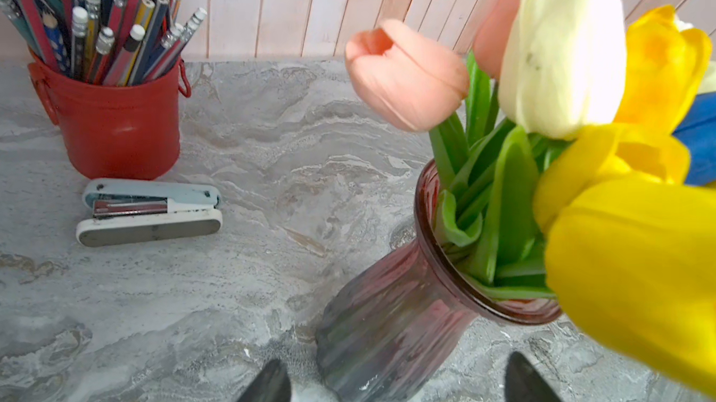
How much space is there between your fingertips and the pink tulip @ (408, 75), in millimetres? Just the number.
84
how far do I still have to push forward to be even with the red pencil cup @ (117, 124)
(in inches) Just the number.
8.3
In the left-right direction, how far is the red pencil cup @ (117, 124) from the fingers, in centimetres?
22.5 left
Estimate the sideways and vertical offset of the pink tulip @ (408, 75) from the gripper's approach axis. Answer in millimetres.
4 right, 60 up
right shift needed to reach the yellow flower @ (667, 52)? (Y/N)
Y
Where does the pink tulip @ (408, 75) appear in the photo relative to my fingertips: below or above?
above
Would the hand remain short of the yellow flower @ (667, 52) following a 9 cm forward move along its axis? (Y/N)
N
